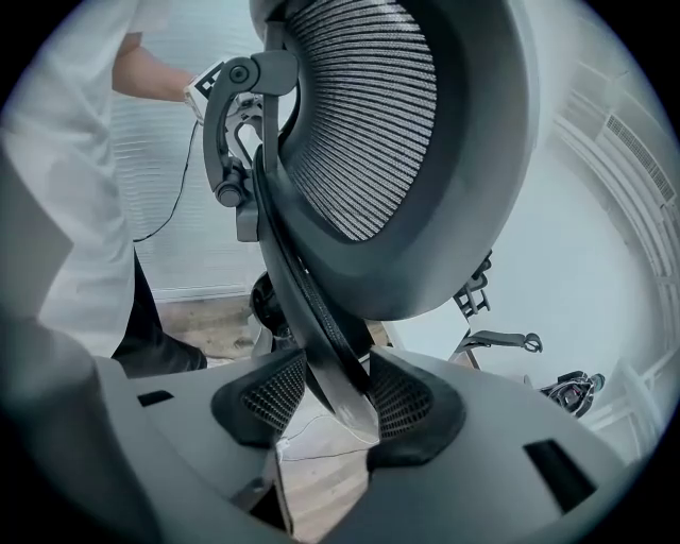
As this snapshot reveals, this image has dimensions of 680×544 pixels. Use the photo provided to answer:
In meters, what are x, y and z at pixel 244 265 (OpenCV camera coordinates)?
(-0.541, -0.019, 0.829)

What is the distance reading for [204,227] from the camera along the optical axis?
25.97 inches

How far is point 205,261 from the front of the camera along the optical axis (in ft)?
2.514

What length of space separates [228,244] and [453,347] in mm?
1156

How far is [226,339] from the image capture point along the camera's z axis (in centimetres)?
79.7

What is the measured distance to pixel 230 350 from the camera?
0.770 metres

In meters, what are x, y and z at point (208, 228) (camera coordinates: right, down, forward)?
(-0.666, -0.200, 0.666)

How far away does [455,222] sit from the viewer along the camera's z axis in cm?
7.9

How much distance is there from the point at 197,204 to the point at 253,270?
0.462 metres

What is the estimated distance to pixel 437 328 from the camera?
1.855 feet

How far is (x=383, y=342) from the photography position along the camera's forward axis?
132.0cm

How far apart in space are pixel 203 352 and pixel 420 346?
3.598ft

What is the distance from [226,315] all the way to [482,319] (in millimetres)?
2498

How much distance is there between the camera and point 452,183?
6.8 cm

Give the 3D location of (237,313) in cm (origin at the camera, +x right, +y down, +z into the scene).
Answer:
(-66.7, 29.5, 91.5)

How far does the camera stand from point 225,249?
74.3cm

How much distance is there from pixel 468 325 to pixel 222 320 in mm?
1431
